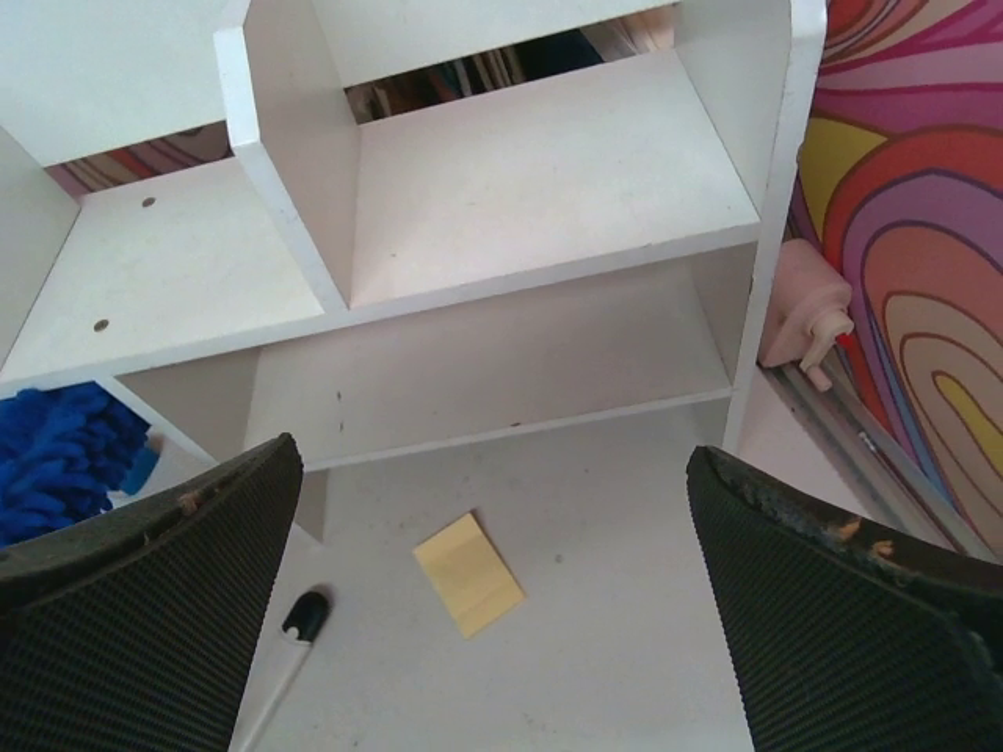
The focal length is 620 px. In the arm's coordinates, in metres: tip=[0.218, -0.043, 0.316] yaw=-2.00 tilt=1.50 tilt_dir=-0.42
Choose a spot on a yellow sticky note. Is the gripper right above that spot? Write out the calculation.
Yellow sticky note: pixel (461, 563)
Going straight down, the gripper lands at: (599, 688)
Offset right in the image ≈ -0.094 m
Offset up in the image ≈ 0.086 m
Image right, in the arm's axes = (cos(yaw), sin(yaw)) = (cos(-2.00), sin(-2.00)) = (-0.416, -0.909)
Image up, in the arm's axes = (-sin(yaw), cos(yaw)) = (0.909, -0.416)
Move = offset right × image right + offset up × image up = -0.094 × (-0.416, -0.909) + 0.086 × (0.909, -0.416) = (0.117, 0.050) m
New position = tip + move = (0.218, -0.043) + (0.117, 0.050) = (0.335, 0.007) m
Length of the move = √(0.117² + 0.050²) = 0.127 m
Lined up (within 0.02 m)? 0.127 ≥ 0.02, so no
